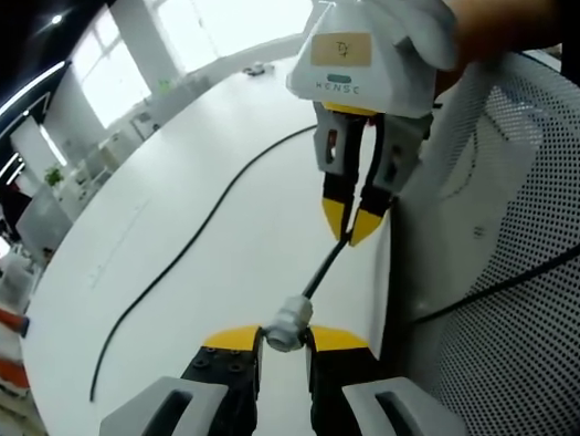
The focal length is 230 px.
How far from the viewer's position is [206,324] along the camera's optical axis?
256 millimetres

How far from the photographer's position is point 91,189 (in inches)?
81.49

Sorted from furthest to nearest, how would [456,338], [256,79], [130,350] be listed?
[256,79]
[130,350]
[456,338]

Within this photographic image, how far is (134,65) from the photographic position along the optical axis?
2.026 m

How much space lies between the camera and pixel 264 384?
0.625ft

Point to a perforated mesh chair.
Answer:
(544, 318)

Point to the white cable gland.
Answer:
[285,322]

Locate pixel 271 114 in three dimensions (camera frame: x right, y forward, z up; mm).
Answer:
(-55, 656, 312)

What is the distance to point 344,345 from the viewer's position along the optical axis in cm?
8.4

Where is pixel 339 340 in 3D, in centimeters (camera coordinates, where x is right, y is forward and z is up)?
(2.2, 9.0, -5.3)

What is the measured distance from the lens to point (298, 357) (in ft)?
0.666

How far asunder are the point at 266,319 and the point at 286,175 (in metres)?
0.256

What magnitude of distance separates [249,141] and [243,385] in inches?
22.45

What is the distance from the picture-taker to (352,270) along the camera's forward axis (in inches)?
9.97

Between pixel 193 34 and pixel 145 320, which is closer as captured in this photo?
pixel 145 320

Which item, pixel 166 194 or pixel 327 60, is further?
pixel 166 194

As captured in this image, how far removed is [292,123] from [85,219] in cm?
86.0

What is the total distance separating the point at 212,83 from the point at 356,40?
8.536ft

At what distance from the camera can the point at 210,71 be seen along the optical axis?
2.010 m
